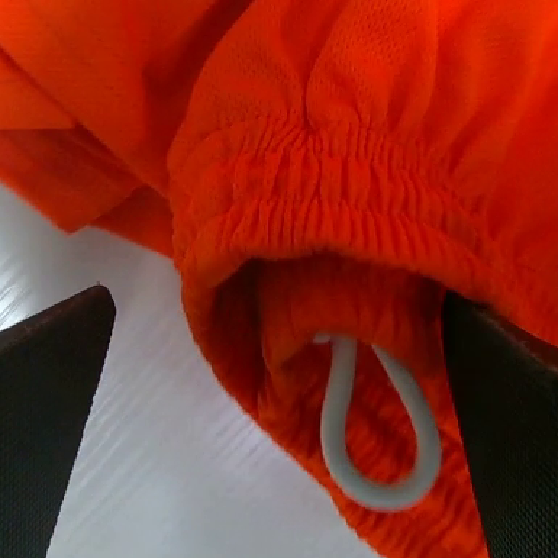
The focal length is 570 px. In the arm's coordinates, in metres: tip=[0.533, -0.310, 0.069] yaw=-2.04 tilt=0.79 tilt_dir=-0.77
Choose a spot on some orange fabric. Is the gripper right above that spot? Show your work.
Orange fabric: pixel (358, 97)
Where the gripper would land: (272, 297)
Gap right in the image: about 0.018 m
Gap up in the image: about 0.051 m
Image right, in the arm's axes = (cos(yaw), sin(yaw)) = (cos(-2.04), sin(-2.04)) = (-0.452, -0.892)
Image up, in the arm's axes = (-sin(yaw), cos(yaw)) = (0.892, -0.452)
Move = gap right * image right + gap up * image up = 0.018 * (-0.452, -0.892) + 0.051 * (0.892, -0.452) = (0.037, -0.039) m
New position = tip + move = (0.533, -0.310) + (0.037, -0.039) = (0.570, -0.349) m
Length of the move = sqrt(0.037^2 + (-0.039)^2) = 0.054 m
Lined up (within 0.02 m)? 0.054 >= 0.02, so no
